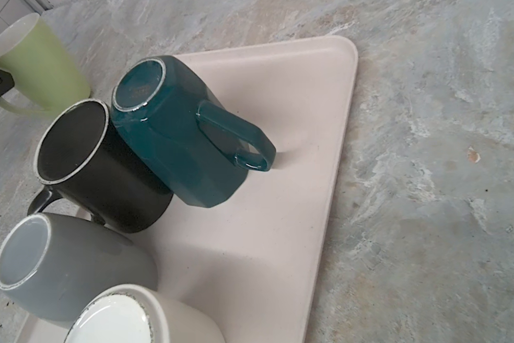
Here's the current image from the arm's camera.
What's the overall length of the dark teal mug at pixel (194, 141) in inches? Tell me briefly.
Roughly 5.0 inches at its longest.
Tell me if the dark teal mug at pixel (194, 141) would slide into a 6.3 inches opening without touching the sides. Answer yes or no.
yes
What's the distance from my viewpoint to the black mug at pixel (89, 170) in inches? Tell me briefly.
About 11.0 inches from the camera.
The white mug at pixel (138, 331) vs the dark teal mug at pixel (194, 141), which is nearer the lens? Tell me briefly.
the white mug
